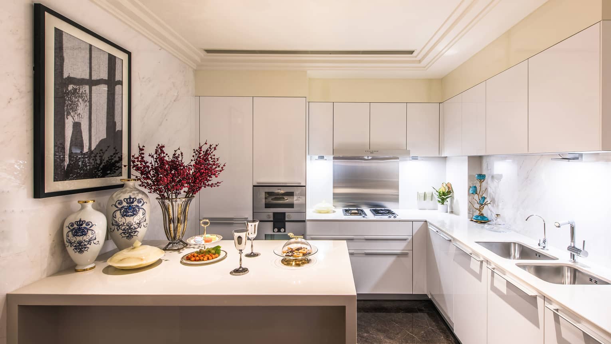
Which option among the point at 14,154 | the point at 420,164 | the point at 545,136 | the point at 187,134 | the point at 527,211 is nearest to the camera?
the point at 14,154

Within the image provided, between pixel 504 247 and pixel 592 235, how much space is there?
1.82ft

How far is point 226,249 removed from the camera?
1.88m

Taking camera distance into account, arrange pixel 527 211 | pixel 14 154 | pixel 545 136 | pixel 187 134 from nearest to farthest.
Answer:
pixel 14 154
pixel 545 136
pixel 527 211
pixel 187 134

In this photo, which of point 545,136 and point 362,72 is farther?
point 362,72

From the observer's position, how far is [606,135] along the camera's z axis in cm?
143

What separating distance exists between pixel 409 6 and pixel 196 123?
7.69ft

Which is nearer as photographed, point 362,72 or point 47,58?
point 47,58

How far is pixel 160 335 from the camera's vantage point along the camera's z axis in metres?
1.49

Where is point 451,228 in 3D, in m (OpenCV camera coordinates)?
(1.38, 0.53, 2.68)

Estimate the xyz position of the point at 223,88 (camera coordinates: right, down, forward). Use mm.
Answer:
(-922, -938, 3182)

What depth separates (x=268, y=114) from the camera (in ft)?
10.4

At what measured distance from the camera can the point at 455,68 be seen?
309 cm

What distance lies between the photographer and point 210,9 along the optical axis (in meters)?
2.09

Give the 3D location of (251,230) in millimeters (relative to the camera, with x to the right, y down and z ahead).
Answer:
(-309, 337, 1635)

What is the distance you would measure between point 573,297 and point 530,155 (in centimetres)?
136

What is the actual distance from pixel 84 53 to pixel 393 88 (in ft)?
9.87

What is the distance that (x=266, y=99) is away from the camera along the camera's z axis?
3.17m

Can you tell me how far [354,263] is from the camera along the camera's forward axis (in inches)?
124

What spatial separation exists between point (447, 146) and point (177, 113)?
2.95 meters

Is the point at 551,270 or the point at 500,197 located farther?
the point at 500,197

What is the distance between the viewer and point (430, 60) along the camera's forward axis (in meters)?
2.96

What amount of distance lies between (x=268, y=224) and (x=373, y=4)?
7.53 feet
